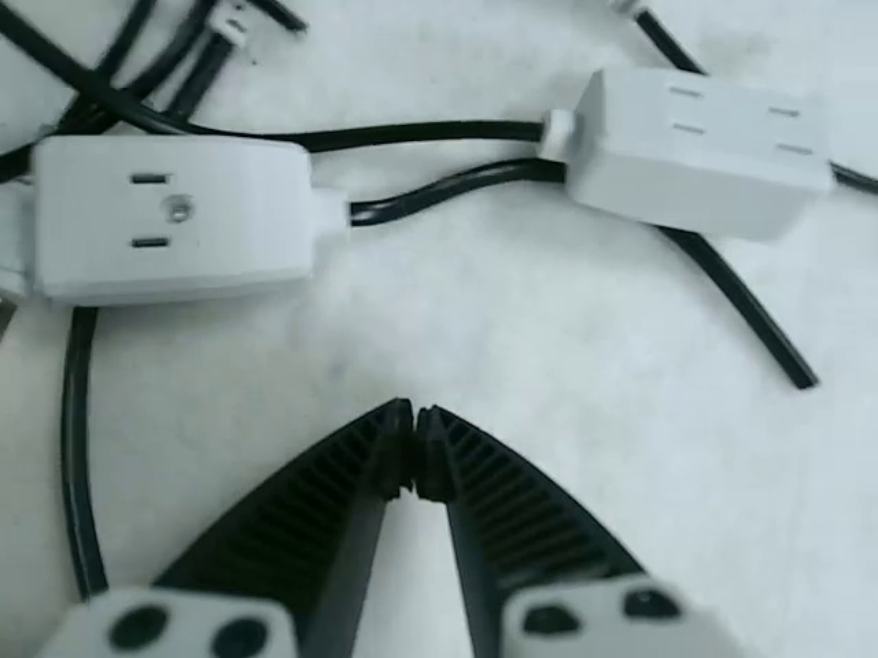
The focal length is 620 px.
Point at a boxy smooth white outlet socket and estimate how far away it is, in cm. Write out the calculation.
Location: (678, 150)
Endpoints: (544, 124), (833, 178)
Size in the image = √((833 − 544)² + (178 − 124)²) = 294 px
Real size ≈ 7.3 cm
Distance from the camera = focal length × real size ÷ size in the image = 620 × 7.3 ÷ 294 = 15.4 cm
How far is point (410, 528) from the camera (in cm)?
15.1
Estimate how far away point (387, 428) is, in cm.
12.1
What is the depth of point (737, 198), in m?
0.157
